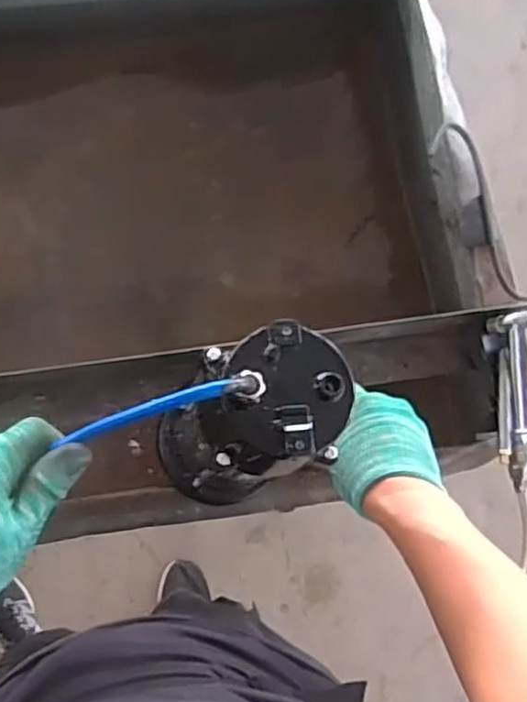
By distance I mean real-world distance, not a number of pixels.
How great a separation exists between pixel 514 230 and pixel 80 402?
1450 mm

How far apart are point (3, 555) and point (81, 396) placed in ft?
0.956

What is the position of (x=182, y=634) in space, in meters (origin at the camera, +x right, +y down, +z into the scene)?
(-0.059, 0.206, 0.448)

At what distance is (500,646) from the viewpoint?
0.419m

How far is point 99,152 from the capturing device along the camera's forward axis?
79.9 cm

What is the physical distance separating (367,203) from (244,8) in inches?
11.18

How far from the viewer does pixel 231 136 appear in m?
0.878

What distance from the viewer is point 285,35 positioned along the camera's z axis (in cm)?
87.9

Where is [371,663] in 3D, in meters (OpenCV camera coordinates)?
(0.219, 0.676, 1.398)

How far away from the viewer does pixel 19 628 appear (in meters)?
1.191

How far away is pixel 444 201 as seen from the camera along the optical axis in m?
0.805

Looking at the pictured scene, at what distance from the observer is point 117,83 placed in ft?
2.655

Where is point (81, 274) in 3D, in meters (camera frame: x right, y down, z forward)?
(-0.230, -0.088, 0.805)

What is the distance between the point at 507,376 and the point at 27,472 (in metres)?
0.498

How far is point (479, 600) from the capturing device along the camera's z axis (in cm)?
44.1

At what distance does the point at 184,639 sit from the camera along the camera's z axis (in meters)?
0.443

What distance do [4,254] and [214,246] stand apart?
25.9 centimetres

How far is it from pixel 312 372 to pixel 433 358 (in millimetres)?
326
